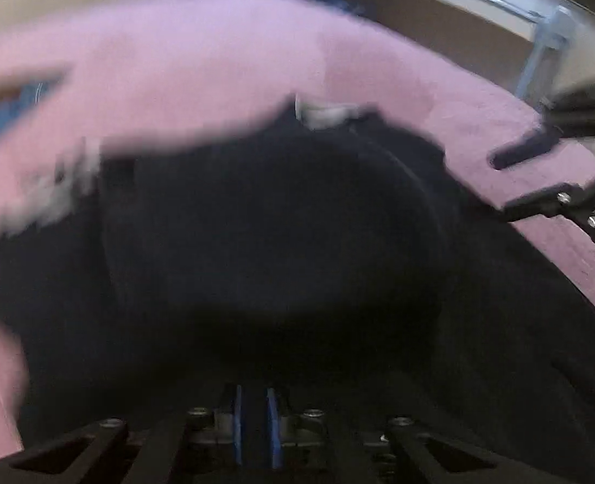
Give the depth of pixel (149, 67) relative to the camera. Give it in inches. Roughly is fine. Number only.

22

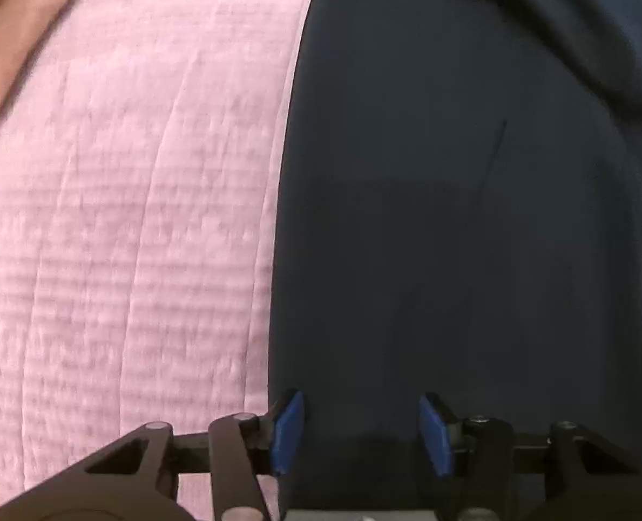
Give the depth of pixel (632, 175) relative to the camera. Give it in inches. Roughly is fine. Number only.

7

